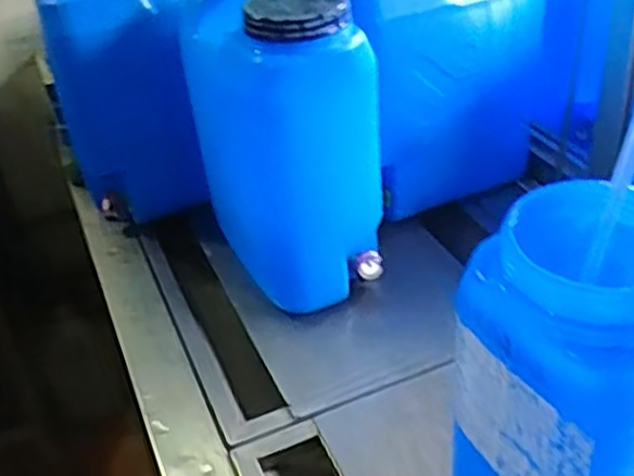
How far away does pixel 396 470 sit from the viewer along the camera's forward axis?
0.851 meters

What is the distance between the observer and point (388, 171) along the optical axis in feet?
3.509

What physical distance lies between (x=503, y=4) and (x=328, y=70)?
333 millimetres

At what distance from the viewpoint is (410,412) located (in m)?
0.902

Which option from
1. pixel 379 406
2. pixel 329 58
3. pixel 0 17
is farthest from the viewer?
pixel 0 17

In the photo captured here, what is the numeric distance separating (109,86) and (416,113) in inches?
19.71

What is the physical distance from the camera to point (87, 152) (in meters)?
1.383

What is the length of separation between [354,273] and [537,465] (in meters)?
0.536

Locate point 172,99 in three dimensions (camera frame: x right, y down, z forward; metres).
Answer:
(-0.242, -0.232, 1.257)

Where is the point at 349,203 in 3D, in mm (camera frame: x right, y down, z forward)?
(40, -43, 959)

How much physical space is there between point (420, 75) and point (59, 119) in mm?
750

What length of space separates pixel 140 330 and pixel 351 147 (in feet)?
1.282

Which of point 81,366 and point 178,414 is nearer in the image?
point 178,414

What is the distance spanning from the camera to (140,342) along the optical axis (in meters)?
1.018

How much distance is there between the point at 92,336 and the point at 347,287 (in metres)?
0.716

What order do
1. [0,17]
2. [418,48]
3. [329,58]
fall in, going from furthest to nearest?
[0,17] → [418,48] → [329,58]

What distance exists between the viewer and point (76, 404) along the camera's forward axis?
152.6cm

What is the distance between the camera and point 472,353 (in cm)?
54.1

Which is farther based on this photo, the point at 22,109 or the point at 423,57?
the point at 22,109

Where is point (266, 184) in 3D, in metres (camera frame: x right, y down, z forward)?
(-0.061, -0.065, 0.907)

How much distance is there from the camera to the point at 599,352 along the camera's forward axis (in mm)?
441

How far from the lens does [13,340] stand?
1.387 metres

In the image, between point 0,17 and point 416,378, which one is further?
point 0,17
